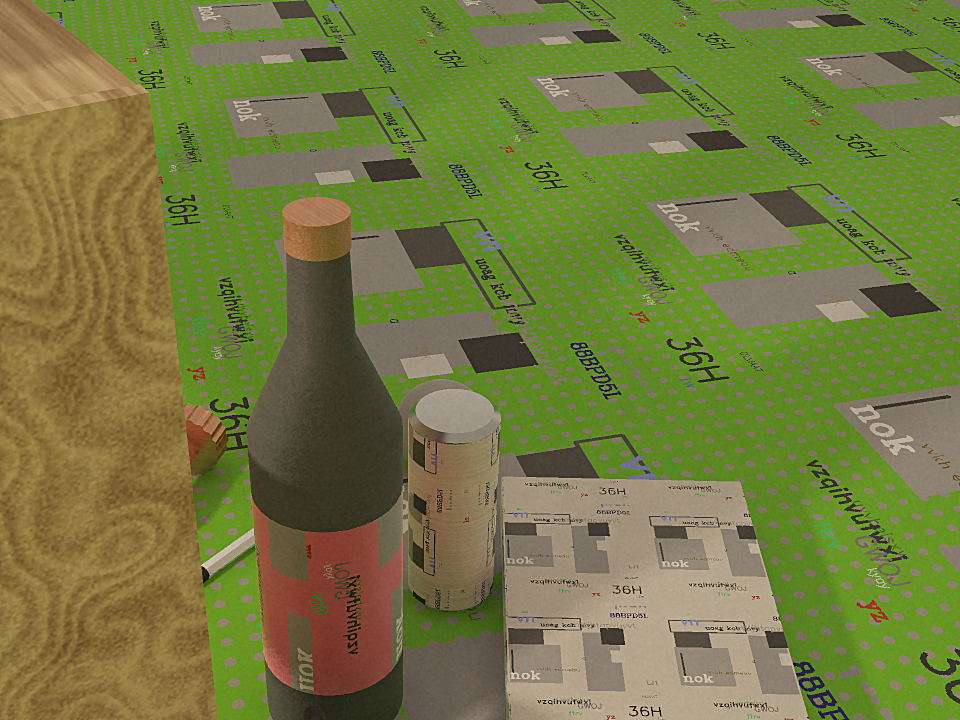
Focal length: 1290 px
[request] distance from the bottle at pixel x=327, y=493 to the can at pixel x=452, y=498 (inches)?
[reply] 5.7 inches
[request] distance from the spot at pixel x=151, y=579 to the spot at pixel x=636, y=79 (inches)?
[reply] 48.0 inches
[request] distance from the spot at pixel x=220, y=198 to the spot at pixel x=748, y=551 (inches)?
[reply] 27.4 inches
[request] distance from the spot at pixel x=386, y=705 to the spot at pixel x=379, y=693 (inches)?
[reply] 0.6 inches
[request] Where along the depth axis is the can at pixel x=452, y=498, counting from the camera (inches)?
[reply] 28.9 inches
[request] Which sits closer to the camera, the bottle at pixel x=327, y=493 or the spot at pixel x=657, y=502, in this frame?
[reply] the bottle at pixel x=327, y=493
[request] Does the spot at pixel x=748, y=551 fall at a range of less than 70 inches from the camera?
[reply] yes
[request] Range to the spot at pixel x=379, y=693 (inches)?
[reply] 27.1 inches
